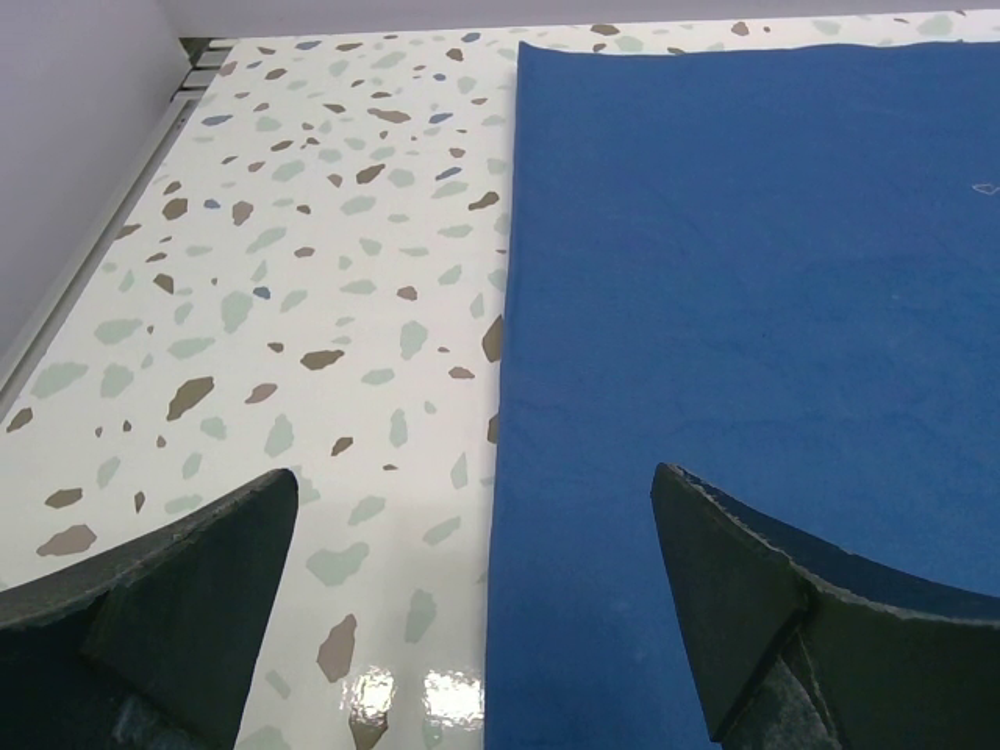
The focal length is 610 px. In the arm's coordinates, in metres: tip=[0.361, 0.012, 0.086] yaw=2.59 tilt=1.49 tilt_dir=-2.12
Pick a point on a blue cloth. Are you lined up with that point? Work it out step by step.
Blue cloth: at (755, 282)
Spot straight below the gripper: (502, 582)
Error right in the picture ≈ 0.117 m
Error up in the picture ≈ 0.133 m
Picture right, in the arm's axes = (cos(yaw), sin(yaw)) = (cos(2.59), sin(2.59)) = (-0.852, 0.524)
Picture up, in the arm's axes = (-sin(yaw), cos(yaw)) = (-0.524, -0.852)
Move = error right × picture right + error up × picture up = 0.117 × (-0.852, 0.524) + 0.133 × (-0.524, -0.852) = (-0.169, -0.052) m
Target = tip + move = (0.361, 0.012) + (-0.169, -0.052) = (0.192, -0.040) m
Distance to move = √((-0.169)² + (-0.052)²) = 0.177 m
Lined up (within 0.02 m)? 0.177 ≥ 0.02, so no
